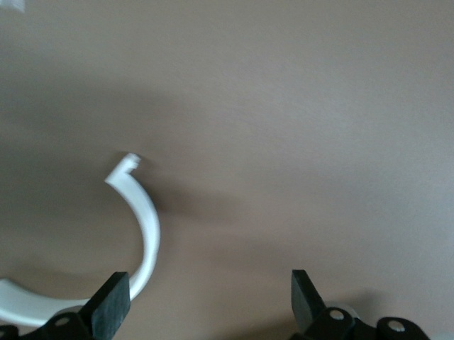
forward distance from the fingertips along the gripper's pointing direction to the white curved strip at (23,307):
7 cm
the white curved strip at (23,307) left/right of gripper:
left
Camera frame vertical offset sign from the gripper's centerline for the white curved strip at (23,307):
down
